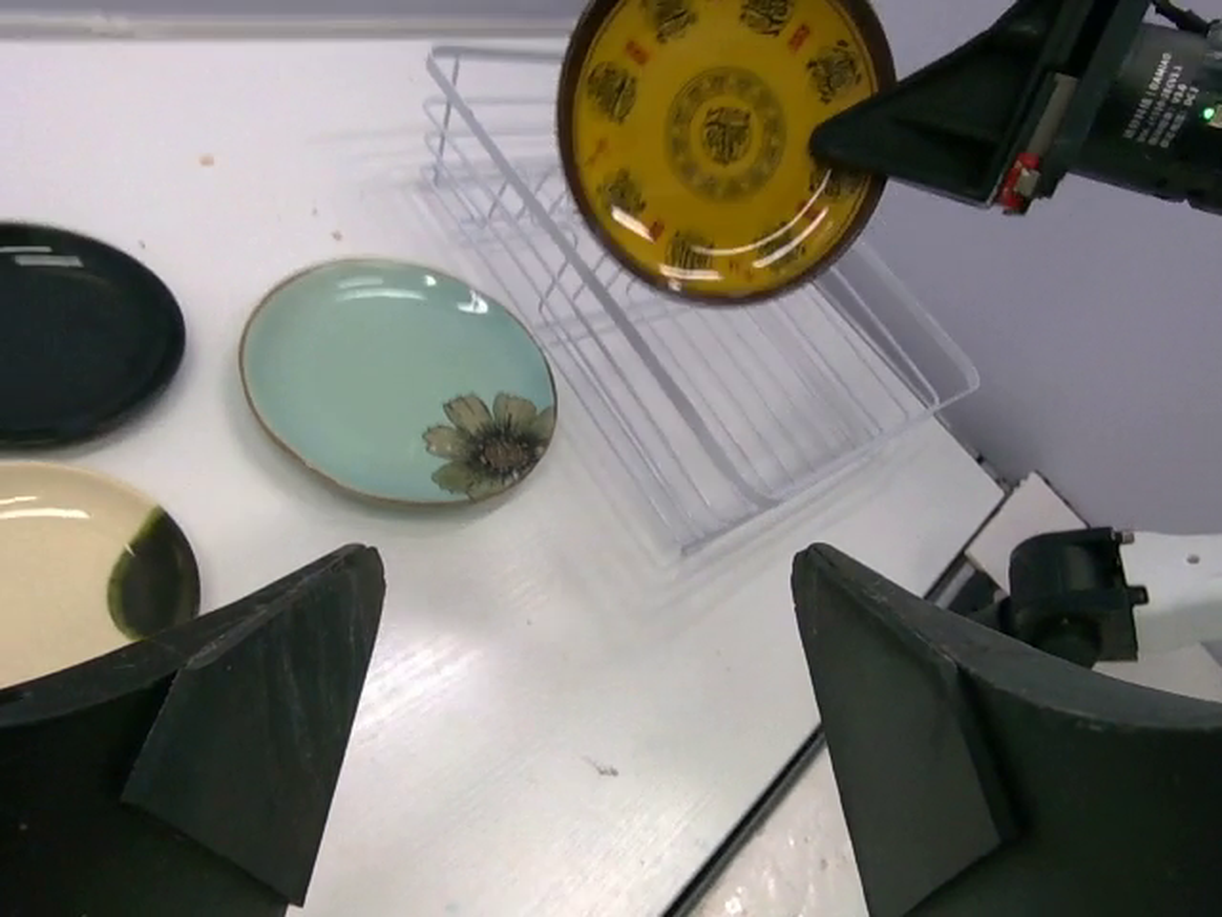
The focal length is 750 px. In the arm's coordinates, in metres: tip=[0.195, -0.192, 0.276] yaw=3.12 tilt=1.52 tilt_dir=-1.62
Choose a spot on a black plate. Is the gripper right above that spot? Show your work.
Black plate: at (90, 323)
Where the gripper would land: (368, 816)
Offset right in the image ≈ -0.197 m
Offset up in the image ≈ 0.235 m
Image right, in the arm's axes = (cos(yaw), sin(yaw)) = (cos(3.12), sin(3.12)) = (-1.000, 0.022)
Image up, in the arm's axes = (-sin(yaw), cos(yaw)) = (-0.022, -1.000)
Move = offset right · image right + offset up · image up = -0.197 · (-1.000, 0.022) + 0.235 · (-0.022, -1.000) = (0.192, -0.239) m
Goal = tip + move = (0.195, -0.192) + (0.192, -0.239) = (0.387, -0.431) m
Distance to move = √(0.192² + (-0.239)²) = 0.307 m
Lined up (within 0.02 m)? 0.307 ≥ 0.02, so no
